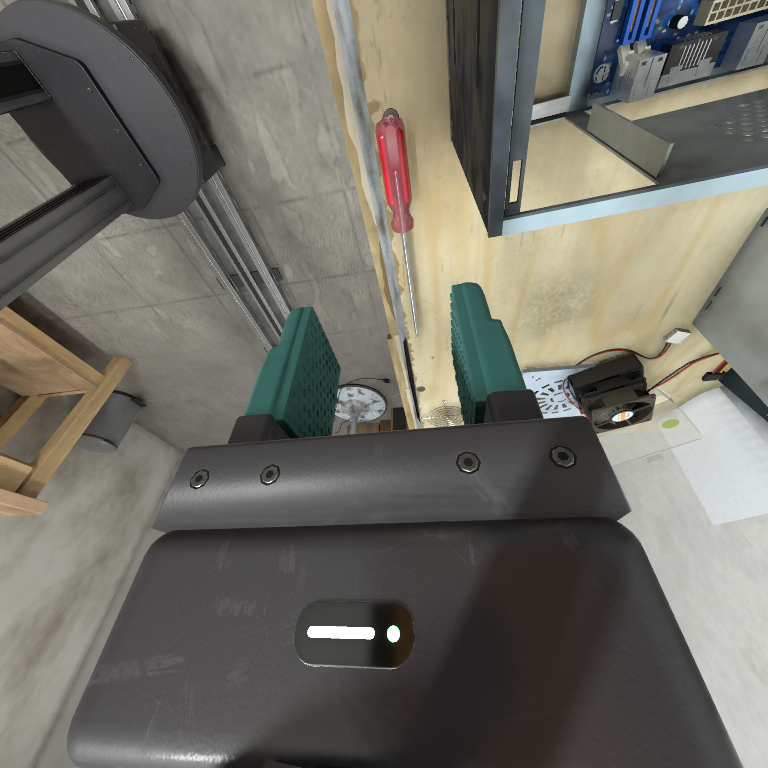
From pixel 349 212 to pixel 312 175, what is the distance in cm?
17.0

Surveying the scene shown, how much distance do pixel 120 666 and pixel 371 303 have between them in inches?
59.24

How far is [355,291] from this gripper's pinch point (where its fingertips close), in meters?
1.38

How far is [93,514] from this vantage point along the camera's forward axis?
2096 millimetres

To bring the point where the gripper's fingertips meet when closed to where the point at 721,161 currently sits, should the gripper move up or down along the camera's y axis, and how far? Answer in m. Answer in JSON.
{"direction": "up", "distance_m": 0.088}

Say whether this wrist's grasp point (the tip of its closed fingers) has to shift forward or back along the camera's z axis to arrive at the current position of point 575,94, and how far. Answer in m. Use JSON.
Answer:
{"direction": "forward", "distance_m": 0.101}

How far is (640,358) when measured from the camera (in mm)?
468

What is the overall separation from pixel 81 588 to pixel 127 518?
1.486 feet

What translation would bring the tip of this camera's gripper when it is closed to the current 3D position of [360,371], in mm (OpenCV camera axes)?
(-147, -55, 1762)

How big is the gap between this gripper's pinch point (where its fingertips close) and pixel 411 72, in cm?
23.9

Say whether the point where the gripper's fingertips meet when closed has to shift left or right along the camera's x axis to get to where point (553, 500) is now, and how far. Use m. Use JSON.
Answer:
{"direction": "right", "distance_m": 0.028}

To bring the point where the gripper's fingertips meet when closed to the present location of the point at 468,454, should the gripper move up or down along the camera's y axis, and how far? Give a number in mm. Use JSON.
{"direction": "down", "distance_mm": 36}

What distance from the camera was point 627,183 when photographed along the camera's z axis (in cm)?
28.6

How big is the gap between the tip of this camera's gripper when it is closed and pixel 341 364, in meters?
1.74

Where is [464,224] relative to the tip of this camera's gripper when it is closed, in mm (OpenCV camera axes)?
(82, -144, 189)

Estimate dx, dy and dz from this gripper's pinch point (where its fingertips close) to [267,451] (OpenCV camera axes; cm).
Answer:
(-2.9, 3.8, -5.7)

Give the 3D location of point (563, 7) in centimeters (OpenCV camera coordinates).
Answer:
(12.1, -25.4, 20.6)

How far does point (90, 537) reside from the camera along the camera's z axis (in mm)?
2065

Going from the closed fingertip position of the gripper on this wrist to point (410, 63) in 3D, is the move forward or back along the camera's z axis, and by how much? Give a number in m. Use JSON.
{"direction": "forward", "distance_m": 0.099}

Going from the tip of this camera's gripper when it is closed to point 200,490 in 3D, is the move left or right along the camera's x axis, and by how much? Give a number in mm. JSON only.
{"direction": "left", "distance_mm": 43}
